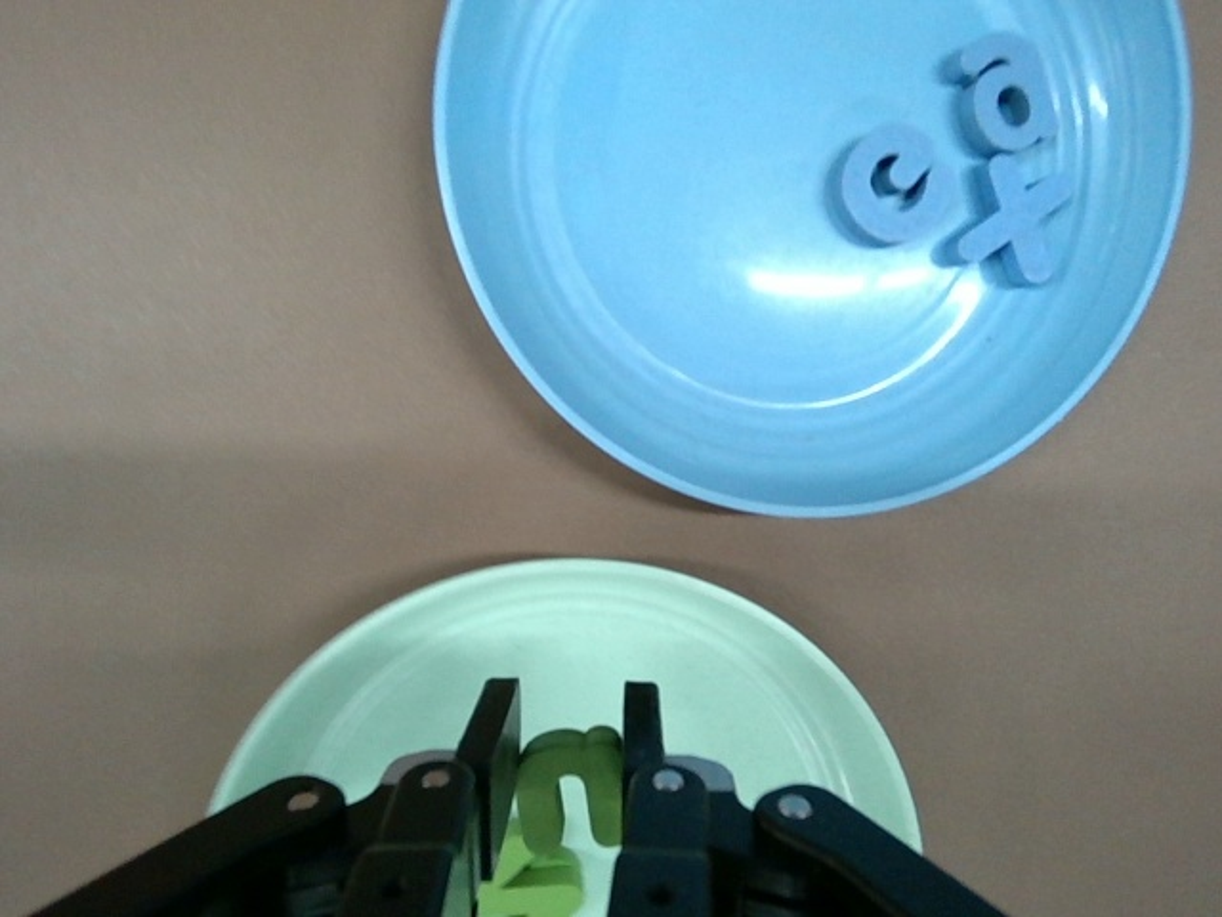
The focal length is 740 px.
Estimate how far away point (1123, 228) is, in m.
0.21
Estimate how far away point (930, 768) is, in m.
0.23
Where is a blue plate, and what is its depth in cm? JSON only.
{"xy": [812, 253], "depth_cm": 21.5}
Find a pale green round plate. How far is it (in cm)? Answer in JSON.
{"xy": [757, 702], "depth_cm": 22.0}
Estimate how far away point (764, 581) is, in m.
0.23
